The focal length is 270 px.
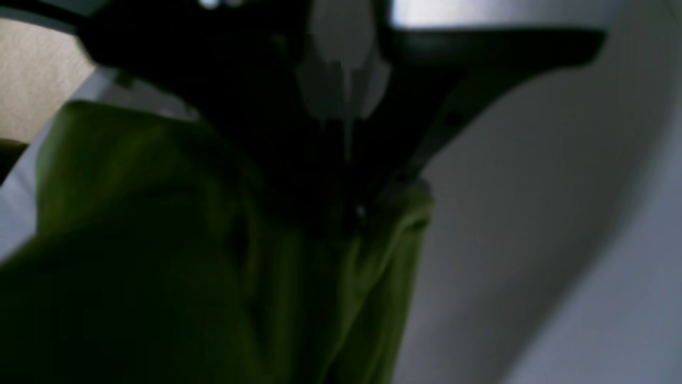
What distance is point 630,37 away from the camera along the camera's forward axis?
9.9 centimetres

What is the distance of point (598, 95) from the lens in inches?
4.06

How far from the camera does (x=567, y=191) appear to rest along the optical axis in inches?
4.25

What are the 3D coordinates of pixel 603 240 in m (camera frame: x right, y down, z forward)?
(0.097, 0.018, 0.106)

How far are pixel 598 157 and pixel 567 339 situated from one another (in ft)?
0.231

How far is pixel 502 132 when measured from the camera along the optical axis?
109 mm

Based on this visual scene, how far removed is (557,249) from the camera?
10.9 centimetres

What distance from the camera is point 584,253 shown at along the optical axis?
10.7cm

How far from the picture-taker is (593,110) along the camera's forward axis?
0.341 ft

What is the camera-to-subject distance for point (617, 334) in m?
0.106

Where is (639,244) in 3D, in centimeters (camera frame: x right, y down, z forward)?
(10.9, 1.9, 10.2)

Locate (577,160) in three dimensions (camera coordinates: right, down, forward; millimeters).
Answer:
(88, -11, 107)

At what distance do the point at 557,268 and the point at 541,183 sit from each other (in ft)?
0.109

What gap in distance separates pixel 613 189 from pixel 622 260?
1.03 inches

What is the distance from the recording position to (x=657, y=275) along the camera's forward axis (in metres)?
0.102

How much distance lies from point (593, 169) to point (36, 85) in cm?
123.7

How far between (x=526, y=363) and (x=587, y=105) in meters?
0.102
